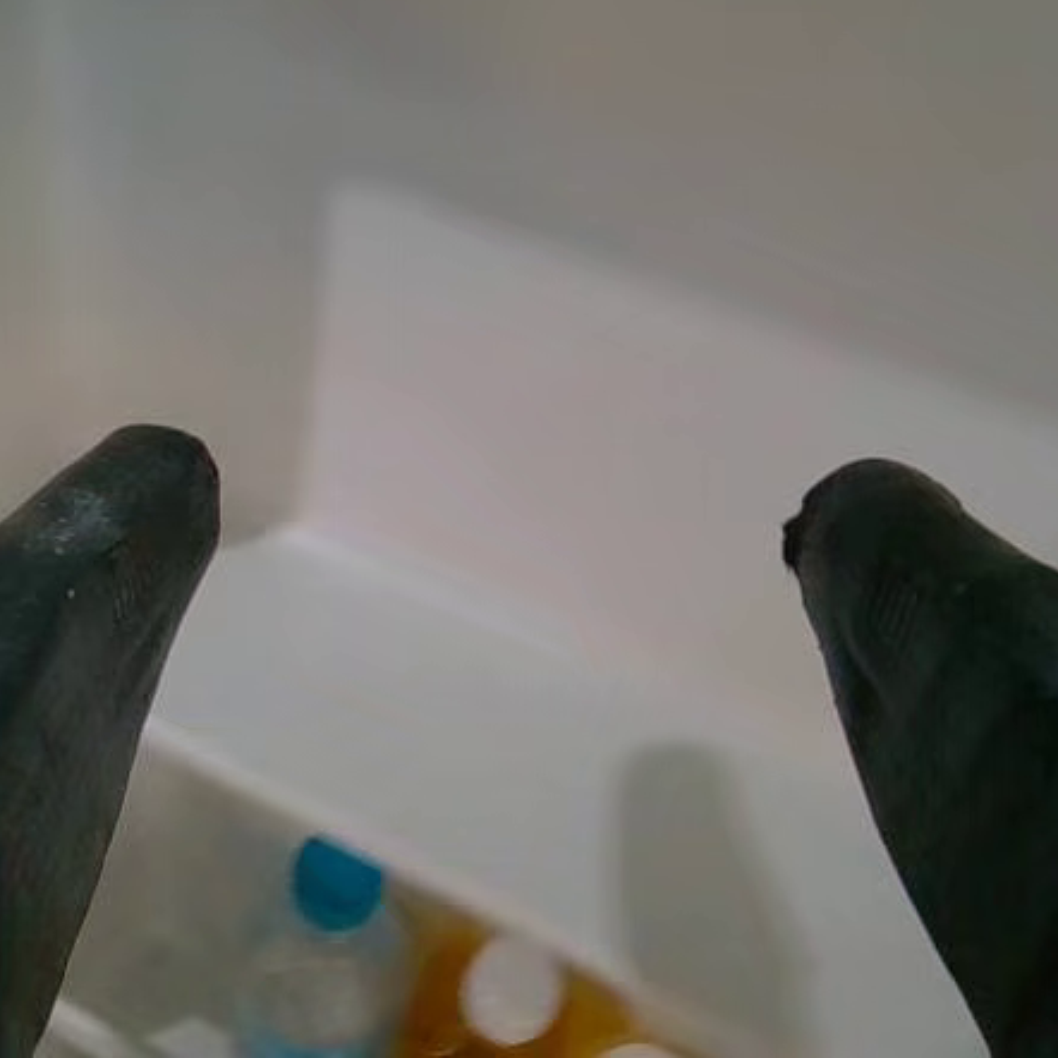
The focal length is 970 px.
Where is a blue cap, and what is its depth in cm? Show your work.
Position in the image: (336, 886)
Edge pixels: (290, 869), (378, 913)
Apparent size = sqrt((378 - 290)^2 + (913 - 869)^2) = 98 px
True size: about 3.4 cm
Distance from the camera = focal length * true size / apparent size = 970 * 3.4 / 98 = 33.7 cm
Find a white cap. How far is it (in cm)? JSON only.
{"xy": [511, 989], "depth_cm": 29.3}
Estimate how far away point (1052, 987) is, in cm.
6.5
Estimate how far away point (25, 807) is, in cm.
6.4
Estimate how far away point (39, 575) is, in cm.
6.9
